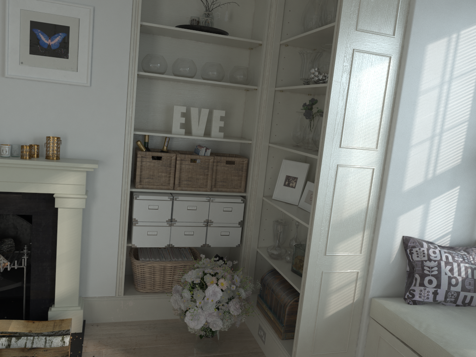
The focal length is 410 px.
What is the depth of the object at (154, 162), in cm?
304.8
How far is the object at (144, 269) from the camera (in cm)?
320.9
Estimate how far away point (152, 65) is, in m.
2.891
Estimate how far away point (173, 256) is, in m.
3.231
